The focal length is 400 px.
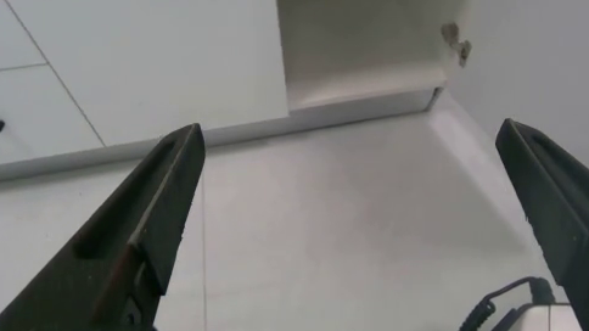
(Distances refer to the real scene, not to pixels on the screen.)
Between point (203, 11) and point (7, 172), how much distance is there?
1.991ft

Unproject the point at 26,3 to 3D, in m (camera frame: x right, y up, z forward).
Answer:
(-0.387, 0.235, 0.586)

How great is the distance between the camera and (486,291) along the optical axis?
0.700 m

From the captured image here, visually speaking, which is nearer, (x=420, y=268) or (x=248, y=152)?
(x=420, y=268)

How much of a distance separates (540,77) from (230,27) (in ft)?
1.706

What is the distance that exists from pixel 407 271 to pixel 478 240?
0.169m

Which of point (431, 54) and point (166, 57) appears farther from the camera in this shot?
point (431, 54)

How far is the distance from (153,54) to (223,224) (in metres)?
0.354

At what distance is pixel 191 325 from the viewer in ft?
2.317

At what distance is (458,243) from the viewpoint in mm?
772

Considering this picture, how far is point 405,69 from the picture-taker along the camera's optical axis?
2.949 feet

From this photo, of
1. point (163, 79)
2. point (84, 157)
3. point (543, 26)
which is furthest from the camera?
point (84, 157)

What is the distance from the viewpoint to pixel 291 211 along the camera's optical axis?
837 mm

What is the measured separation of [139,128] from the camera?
81.1cm

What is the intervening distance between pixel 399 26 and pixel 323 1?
0.231 meters

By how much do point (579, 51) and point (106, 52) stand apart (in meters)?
0.731

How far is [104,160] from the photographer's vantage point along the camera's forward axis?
92.9 cm

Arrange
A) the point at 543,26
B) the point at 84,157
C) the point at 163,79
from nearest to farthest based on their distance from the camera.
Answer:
1. the point at 543,26
2. the point at 163,79
3. the point at 84,157

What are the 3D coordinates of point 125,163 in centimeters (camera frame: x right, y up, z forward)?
(-38.5, 0.5, 93.3)

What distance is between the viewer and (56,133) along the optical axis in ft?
2.576

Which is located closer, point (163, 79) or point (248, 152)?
point (163, 79)

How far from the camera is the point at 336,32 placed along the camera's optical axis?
39.23 inches

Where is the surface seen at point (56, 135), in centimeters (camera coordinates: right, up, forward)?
(-45.9, 5.8, 79.0)
